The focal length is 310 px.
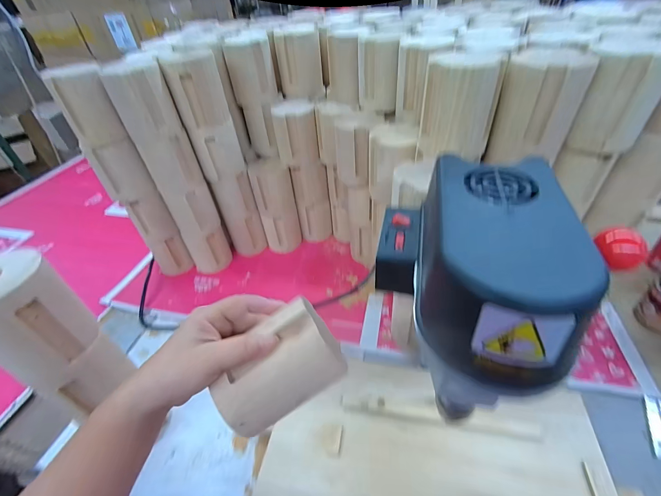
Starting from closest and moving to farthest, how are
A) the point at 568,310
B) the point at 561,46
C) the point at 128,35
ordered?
the point at 568,310, the point at 561,46, the point at 128,35

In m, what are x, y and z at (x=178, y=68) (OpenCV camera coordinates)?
(-0.223, -0.263, 0.460)

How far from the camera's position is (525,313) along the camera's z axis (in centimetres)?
14.4

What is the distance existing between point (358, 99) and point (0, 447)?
2.495 feet

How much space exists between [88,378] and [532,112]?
549mm

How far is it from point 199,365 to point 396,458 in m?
0.271

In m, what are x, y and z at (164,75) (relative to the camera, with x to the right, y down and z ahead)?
(-0.251, -0.261, 0.476)

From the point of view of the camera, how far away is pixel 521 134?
0.352m

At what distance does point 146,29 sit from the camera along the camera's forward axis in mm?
2083

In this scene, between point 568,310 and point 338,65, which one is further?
point 338,65

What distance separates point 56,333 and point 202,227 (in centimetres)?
32.5

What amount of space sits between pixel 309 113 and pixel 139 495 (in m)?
0.594

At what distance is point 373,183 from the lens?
490 mm

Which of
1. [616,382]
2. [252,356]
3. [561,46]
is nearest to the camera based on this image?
[252,356]

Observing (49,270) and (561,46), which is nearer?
(49,270)

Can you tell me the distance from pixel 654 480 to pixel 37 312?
67.9 centimetres

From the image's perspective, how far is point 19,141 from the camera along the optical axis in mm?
1992

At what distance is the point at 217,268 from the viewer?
684mm

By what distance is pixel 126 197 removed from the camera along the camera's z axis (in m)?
0.557

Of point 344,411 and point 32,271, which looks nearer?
point 32,271

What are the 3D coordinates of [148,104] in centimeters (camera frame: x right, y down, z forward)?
(-26.9, -21.2, 46.5)

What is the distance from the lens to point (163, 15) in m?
2.113

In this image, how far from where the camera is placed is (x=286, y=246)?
0.709 meters
